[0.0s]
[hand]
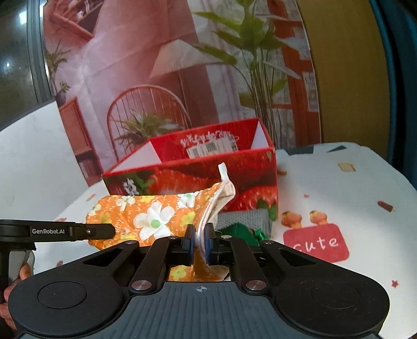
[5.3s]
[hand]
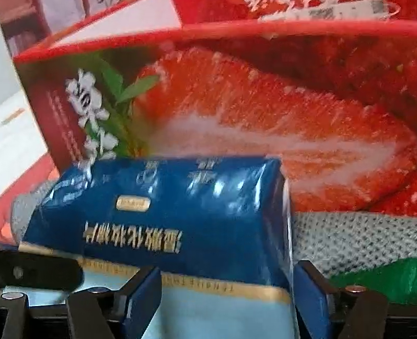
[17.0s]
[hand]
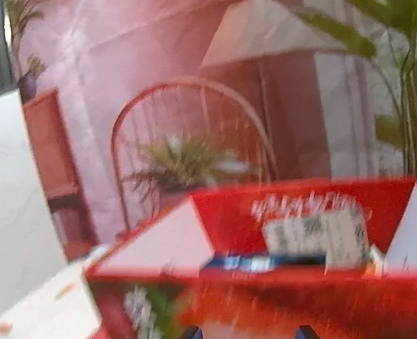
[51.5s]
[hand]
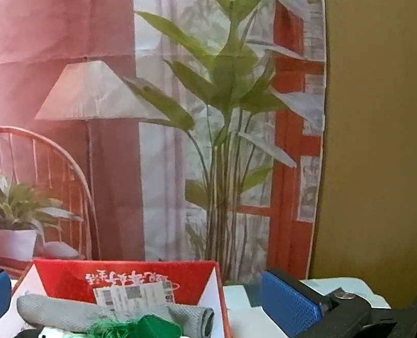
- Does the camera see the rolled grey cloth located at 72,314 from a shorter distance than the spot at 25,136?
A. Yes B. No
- A
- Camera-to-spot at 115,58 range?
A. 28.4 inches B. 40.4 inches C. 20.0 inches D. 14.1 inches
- A
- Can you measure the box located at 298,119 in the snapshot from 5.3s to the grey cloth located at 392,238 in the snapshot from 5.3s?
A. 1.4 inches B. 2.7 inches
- B
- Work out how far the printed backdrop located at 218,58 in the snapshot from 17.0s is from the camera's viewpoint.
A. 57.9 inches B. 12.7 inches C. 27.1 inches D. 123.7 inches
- C
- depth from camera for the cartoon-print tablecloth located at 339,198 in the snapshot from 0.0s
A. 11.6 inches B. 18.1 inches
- A
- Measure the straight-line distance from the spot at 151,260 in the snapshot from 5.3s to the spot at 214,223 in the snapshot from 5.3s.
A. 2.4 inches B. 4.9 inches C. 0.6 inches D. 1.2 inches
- D
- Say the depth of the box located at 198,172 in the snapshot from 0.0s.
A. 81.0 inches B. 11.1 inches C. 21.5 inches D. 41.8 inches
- B
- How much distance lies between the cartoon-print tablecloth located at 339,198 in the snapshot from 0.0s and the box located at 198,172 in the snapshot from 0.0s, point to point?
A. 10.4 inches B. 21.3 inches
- A
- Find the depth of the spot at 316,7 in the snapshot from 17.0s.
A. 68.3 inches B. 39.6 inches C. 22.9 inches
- C
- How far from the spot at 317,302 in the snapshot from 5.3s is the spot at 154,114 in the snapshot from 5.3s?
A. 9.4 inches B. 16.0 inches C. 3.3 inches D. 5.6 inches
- D
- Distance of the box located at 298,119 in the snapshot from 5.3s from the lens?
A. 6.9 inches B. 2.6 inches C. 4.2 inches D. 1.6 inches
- A
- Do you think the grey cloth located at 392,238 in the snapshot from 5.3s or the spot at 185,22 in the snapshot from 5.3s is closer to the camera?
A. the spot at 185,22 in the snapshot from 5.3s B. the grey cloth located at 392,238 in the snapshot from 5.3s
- B
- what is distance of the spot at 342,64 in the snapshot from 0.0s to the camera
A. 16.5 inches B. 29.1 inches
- A
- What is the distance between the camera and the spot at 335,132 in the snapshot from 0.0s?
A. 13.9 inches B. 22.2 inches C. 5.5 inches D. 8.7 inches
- B
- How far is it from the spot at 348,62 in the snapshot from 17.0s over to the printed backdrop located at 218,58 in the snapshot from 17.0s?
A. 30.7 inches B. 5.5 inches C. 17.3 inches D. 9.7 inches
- D
